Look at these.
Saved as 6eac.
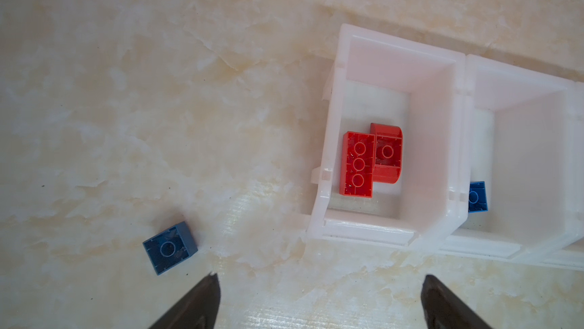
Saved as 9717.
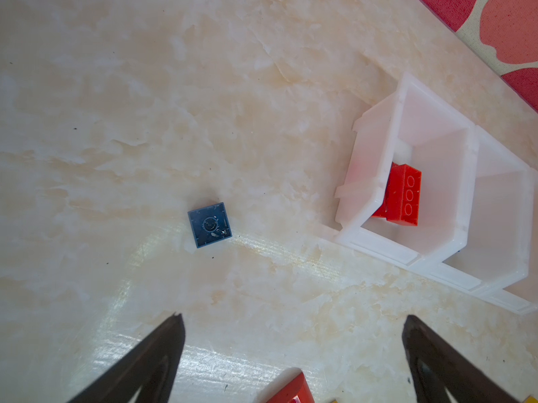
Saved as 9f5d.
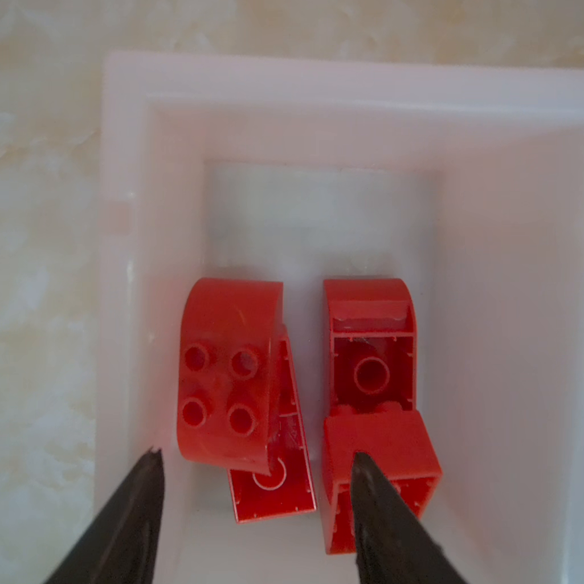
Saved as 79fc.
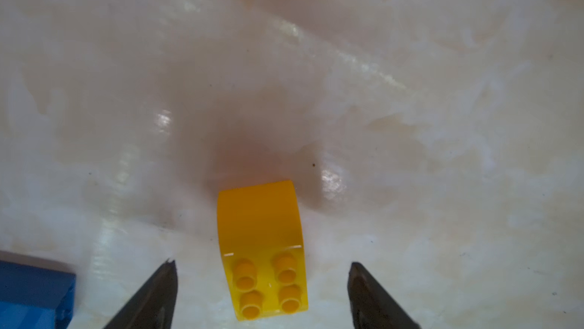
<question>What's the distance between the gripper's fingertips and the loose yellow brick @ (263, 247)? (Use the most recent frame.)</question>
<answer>About 0.9 cm straight-line.</answer>
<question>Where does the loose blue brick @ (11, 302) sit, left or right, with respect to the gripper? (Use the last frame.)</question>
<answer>Left, I think.</answer>
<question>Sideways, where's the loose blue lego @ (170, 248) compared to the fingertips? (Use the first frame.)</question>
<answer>13.9 cm left or so.</answer>
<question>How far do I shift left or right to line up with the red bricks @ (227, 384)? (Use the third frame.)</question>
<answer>Probably 0.8 cm left.</answer>
